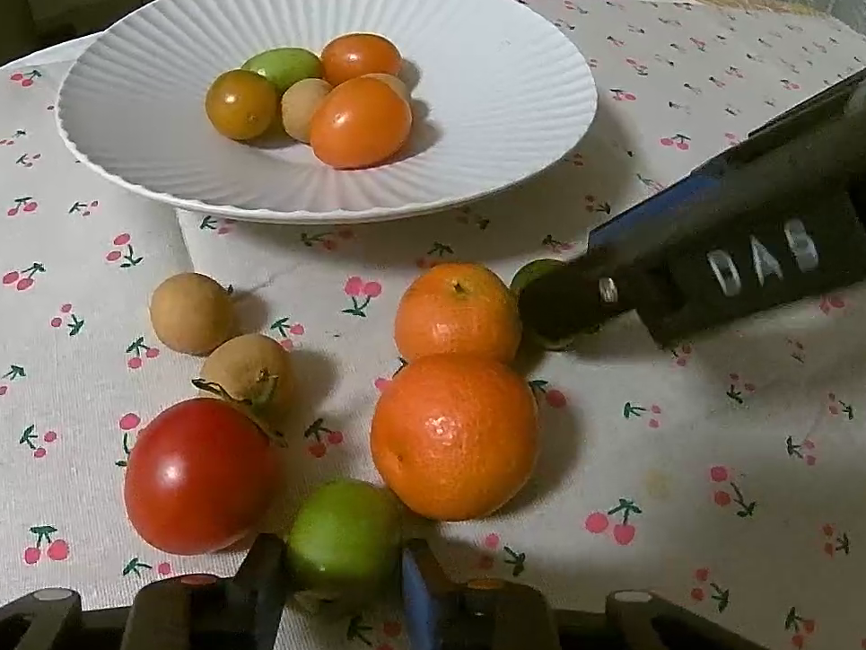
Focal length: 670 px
### If the round brown fruit at (188,305) stays put and the green fruit at (343,548) is nudged so they separate, which way is the green fruit at (343,548) nudged, right or left, as the camera sees it?
A) left
B) right
B

### Should someone behind the camera, looking the same way, grab the round brown fruit at (188,305) with their right or left hand if they want to reach across their body?
A) right
B) left
A

